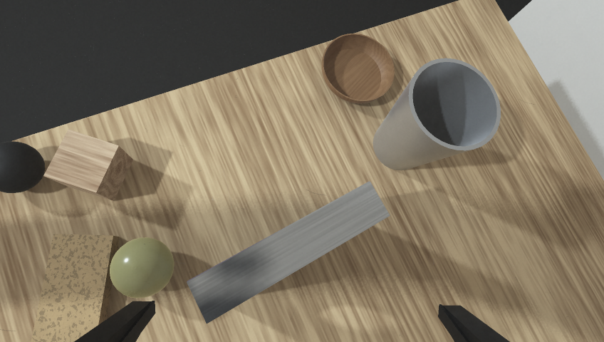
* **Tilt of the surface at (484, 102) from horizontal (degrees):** 83
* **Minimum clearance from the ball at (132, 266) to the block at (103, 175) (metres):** 0.039
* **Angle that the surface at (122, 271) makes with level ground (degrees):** 23
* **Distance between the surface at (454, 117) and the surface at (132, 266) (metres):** 0.269
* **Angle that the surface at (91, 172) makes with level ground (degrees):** 0
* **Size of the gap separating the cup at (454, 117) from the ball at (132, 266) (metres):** 0.192
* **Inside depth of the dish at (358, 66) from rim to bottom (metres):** 0.015
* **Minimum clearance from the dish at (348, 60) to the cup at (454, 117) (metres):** 0.020
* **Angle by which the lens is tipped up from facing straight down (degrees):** 17
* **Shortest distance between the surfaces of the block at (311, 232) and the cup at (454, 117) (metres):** 0.057
